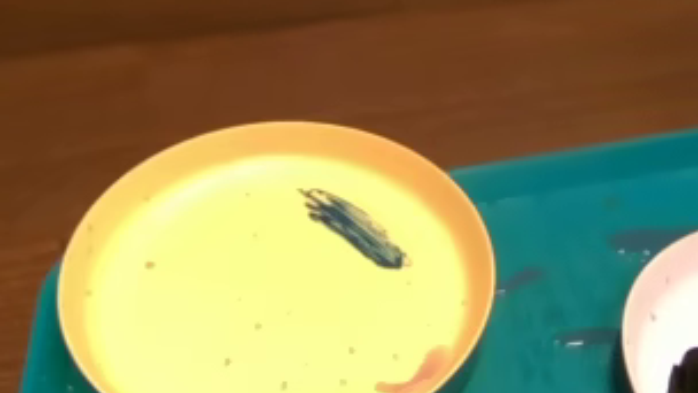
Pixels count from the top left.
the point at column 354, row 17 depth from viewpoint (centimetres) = 61.1
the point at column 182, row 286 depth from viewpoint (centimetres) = 33.7
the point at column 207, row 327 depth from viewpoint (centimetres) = 32.2
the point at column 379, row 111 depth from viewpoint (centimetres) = 48.5
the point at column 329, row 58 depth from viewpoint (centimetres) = 55.3
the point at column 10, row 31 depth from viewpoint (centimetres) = 58.7
